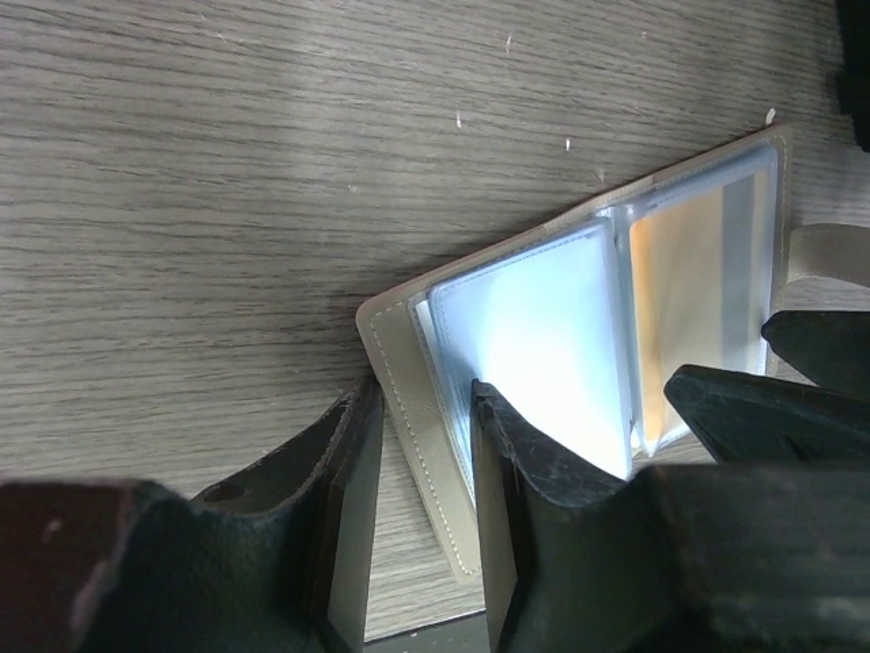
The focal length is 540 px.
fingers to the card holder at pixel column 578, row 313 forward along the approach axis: 23 millimetres.
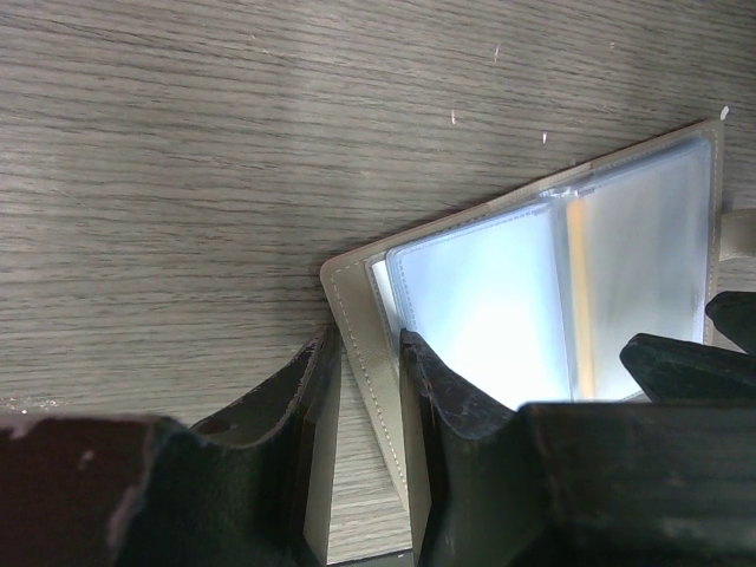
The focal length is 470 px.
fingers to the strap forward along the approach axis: 56 millimetres.
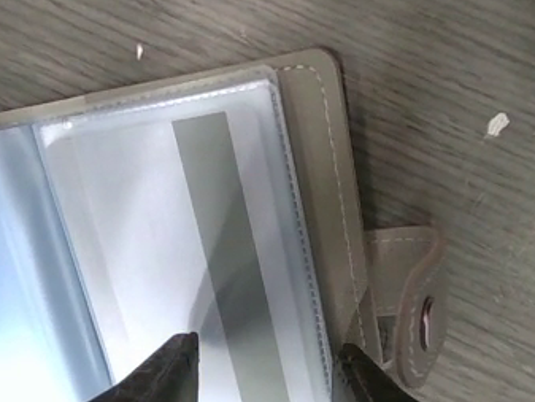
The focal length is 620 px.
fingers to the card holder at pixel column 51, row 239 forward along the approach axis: 25 millimetres.
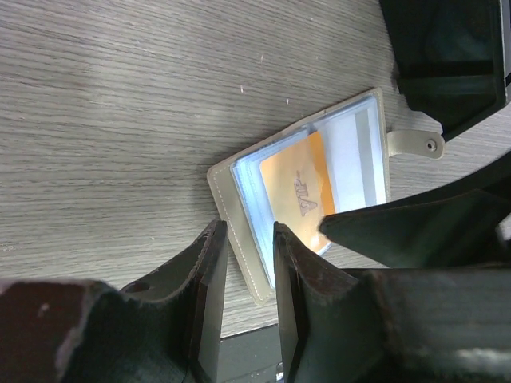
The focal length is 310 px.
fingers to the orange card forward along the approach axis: 60 millimetres.
